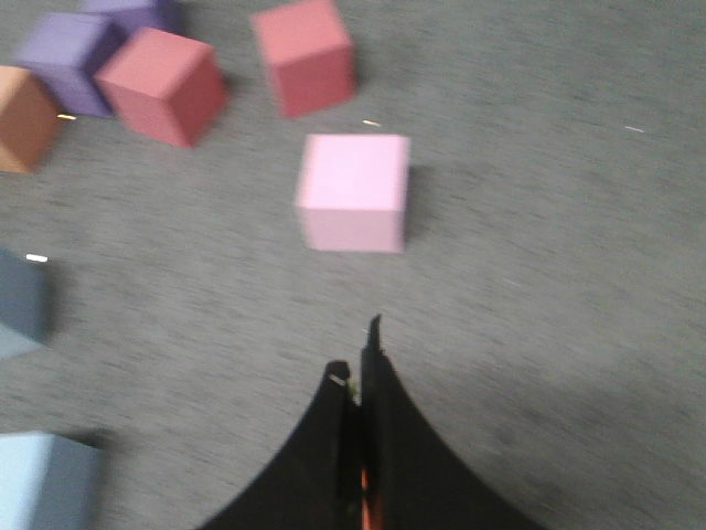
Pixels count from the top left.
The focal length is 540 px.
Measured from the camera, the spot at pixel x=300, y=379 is 35.4 centimeters away.
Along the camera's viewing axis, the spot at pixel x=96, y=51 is 44.7 centimeters out.
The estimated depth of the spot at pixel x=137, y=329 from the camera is 38.1 centimeters.
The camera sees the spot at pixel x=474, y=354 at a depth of 35.3 centimeters.
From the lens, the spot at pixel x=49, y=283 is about 40.5 centimeters away.
